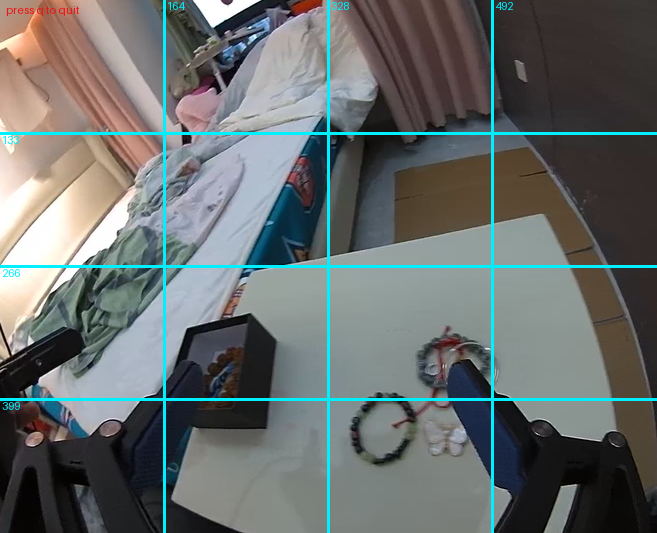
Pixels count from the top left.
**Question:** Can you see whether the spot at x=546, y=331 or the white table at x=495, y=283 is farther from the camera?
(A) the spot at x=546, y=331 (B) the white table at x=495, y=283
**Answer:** B

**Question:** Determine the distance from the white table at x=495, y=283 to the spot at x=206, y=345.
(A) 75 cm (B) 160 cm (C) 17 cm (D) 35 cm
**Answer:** D

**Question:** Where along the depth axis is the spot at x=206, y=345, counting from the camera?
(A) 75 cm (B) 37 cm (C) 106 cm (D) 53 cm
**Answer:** B

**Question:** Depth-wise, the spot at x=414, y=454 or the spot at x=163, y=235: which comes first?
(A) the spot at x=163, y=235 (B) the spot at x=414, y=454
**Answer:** B

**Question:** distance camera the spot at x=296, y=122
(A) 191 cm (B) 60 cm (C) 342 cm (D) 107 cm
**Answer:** D

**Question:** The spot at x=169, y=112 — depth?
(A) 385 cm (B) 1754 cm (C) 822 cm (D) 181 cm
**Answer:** D

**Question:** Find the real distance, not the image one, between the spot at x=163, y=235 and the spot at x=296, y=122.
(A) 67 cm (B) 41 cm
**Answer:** A

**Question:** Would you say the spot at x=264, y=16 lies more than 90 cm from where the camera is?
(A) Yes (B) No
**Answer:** A

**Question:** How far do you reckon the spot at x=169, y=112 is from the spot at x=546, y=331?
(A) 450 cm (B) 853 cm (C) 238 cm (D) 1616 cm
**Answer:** C

